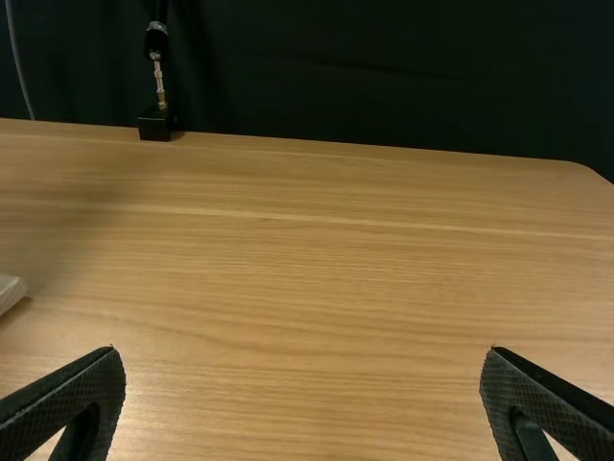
How much distance separates the camera from the point at [116, 188]?
1) 624 millimeters 2) 443 millimeters
-> 2
How much distance separates the camera from the point at [318, 278]?
1) 727 millimeters 2) 497 millimeters 3) 340 millimeters
-> 3
How much distance separates the camera from the point at [306, 442]?
1) 398 millimeters 2) 220 millimeters 3) 1303 millimeters 4) 720 millimeters
-> 2
How much distance separates the camera from the point at [74, 378]?
1) 198 millimeters 2) 47 millimeters 3) 122 millimeters 4) 76 millimeters
-> 4
